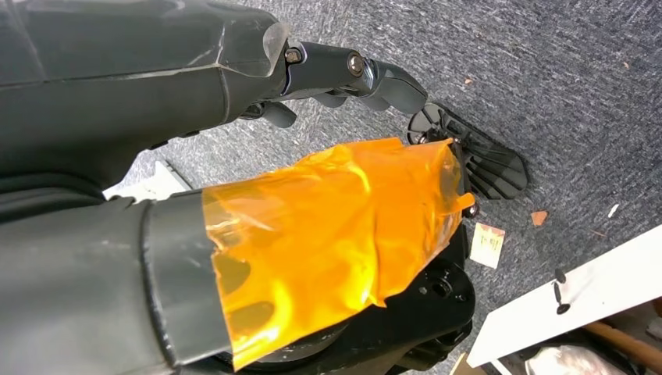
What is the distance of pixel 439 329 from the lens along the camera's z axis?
0.815ft

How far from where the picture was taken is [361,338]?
217mm

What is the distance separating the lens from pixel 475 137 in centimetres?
55.5

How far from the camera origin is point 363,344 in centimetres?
21.4

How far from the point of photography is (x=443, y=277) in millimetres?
298

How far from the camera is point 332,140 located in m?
0.783

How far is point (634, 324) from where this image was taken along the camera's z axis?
1.585 ft

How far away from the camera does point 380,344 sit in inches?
8.66
